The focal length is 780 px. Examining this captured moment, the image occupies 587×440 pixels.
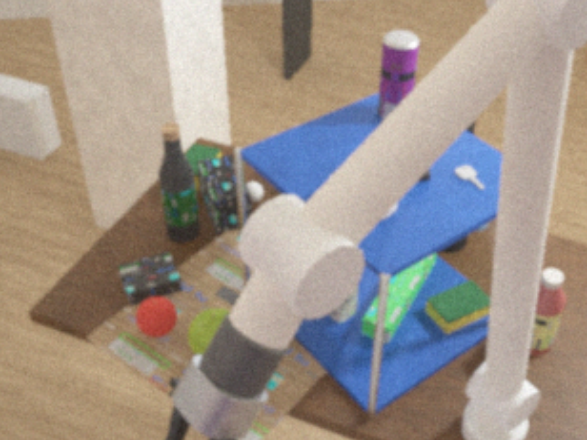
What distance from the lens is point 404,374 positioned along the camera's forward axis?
1.18 m

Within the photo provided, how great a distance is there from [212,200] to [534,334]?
598mm

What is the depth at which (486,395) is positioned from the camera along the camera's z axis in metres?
1.04

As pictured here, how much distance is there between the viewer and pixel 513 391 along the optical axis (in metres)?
1.01

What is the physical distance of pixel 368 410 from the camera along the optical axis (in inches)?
44.07

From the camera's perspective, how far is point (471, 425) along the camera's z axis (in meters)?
1.08

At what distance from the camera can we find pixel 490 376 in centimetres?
100.1

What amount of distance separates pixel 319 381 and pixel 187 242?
38.9 cm

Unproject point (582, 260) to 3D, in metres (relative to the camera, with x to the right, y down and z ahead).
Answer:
(0.525, 0.074, 1.384)

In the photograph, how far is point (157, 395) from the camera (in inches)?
87.86

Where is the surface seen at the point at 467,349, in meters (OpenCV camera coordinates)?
(0.277, 0.207, 1.224)

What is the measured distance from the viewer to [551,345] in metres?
1.23

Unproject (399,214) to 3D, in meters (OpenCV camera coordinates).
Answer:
(0.142, -0.007, 1.034)

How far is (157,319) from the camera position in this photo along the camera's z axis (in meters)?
1.22
